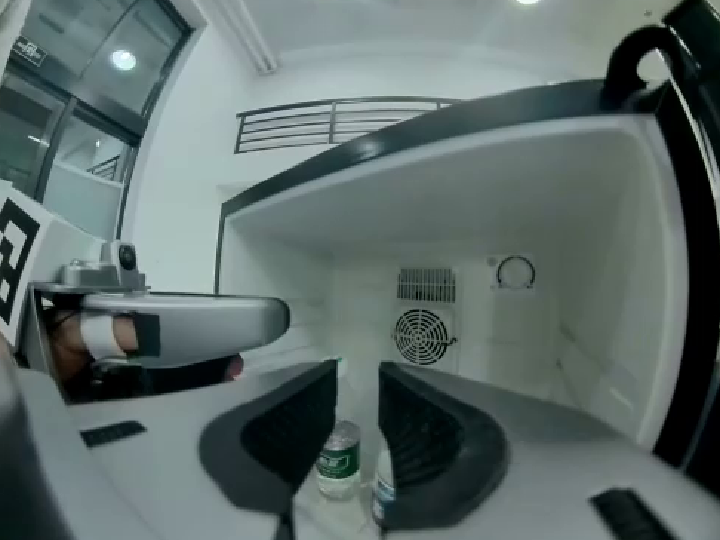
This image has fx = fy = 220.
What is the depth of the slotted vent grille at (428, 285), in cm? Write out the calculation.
Physical span: about 8.6 cm
Opposite edges: (397, 285), (455, 285)
Span in the image = 455 - 397 = 58 px
Distance from the camera = focal length * physical span / span in the image = 220 * 8.6 / 58 = 32.6 cm
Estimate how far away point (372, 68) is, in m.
3.126
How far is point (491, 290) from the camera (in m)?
0.259
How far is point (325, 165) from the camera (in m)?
0.156
